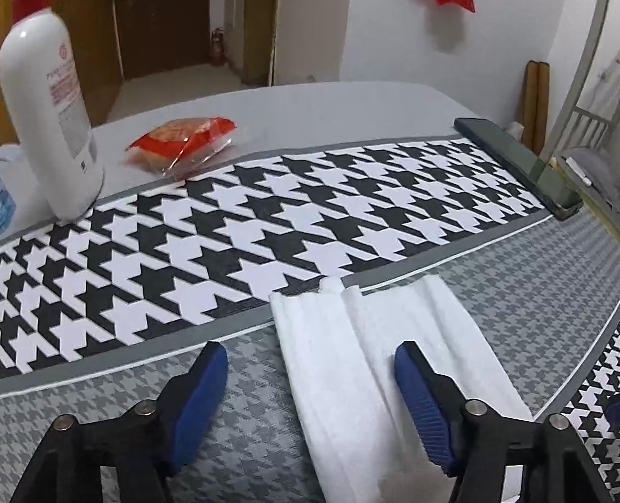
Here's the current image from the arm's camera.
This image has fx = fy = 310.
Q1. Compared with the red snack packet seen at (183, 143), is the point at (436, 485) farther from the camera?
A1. No

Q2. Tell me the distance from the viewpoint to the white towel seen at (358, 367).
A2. 11.4 cm

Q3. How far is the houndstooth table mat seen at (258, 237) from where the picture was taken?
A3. 17.1 cm

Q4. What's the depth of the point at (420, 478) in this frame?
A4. 8.4 cm

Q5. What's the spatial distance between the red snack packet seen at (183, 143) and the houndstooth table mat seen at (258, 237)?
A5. 9.4 cm

